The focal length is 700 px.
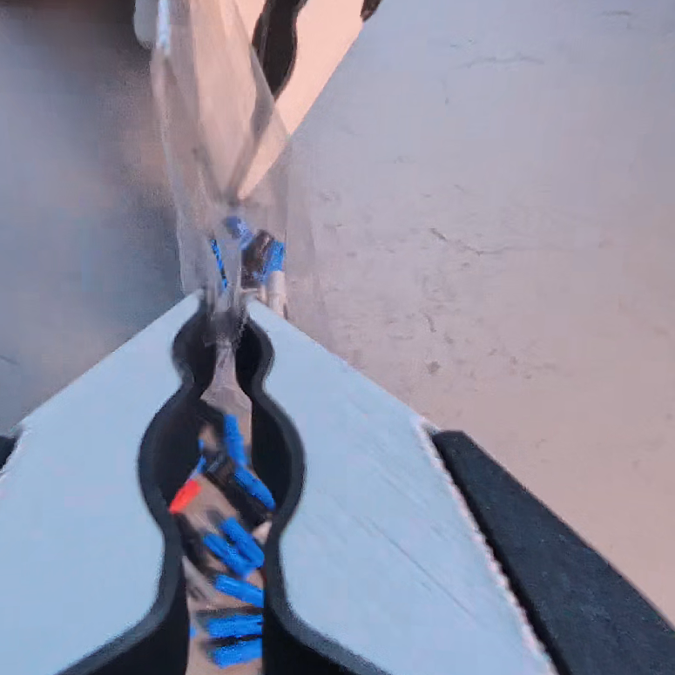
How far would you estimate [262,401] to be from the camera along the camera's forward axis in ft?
0.332

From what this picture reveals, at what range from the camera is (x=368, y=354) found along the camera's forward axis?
24.0 centimetres

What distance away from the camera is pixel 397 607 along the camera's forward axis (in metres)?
0.073

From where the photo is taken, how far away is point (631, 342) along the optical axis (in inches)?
10.85

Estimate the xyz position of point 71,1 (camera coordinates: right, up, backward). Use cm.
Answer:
(-10.6, 13.1, -26.8)

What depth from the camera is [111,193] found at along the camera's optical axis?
0.236 meters

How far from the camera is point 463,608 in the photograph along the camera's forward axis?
0.074 metres

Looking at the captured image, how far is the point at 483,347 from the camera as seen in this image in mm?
256

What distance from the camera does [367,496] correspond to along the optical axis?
3.43 inches

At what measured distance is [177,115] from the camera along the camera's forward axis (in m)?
0.159
